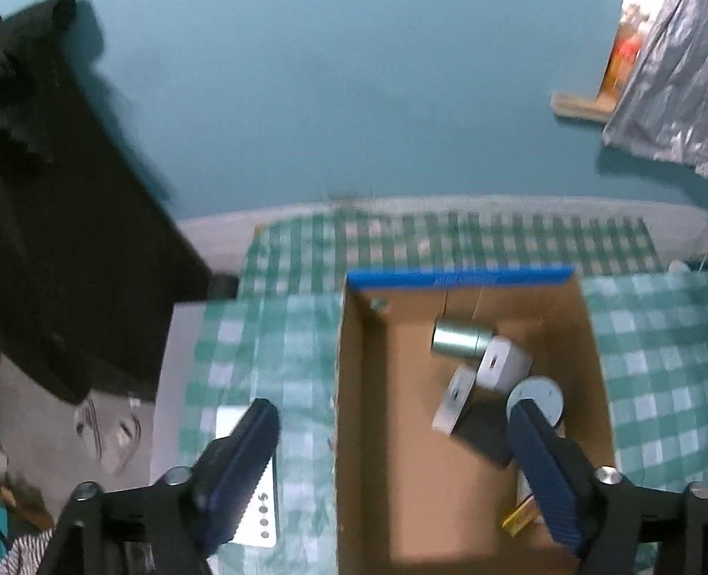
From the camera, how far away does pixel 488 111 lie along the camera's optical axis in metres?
0.634

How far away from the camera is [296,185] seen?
0.864m

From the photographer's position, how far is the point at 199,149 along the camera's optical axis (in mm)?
757

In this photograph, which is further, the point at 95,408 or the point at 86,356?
the point at 95,408

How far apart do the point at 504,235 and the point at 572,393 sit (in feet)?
2.002

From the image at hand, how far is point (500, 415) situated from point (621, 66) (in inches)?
28.71

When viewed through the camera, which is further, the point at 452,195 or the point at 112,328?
the point at 452,195

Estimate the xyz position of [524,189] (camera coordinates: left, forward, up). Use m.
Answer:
(-0.425, 0.809, 0.255)

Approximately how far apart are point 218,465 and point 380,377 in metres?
0.319

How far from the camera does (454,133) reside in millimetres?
696

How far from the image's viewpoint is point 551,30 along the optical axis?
44.3cm

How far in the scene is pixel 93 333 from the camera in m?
0.643

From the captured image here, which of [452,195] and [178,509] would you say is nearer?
[178,509]

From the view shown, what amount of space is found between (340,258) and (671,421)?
0.779m

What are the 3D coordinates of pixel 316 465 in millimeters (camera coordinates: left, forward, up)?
(44, 346, -187)

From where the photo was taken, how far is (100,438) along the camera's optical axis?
1.107 metres

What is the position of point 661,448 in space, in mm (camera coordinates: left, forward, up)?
(-361, 273, -190)

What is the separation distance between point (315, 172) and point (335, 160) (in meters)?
0.064

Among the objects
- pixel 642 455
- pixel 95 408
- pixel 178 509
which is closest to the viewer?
pixel 178 509

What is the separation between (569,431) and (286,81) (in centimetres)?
72.6

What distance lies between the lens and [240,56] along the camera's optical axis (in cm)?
55.4

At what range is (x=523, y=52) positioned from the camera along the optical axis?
0.501 metres

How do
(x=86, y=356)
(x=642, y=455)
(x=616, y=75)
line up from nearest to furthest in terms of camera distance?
(x=642, y=455) → (x=616, y=75) → (x=86, y=356)
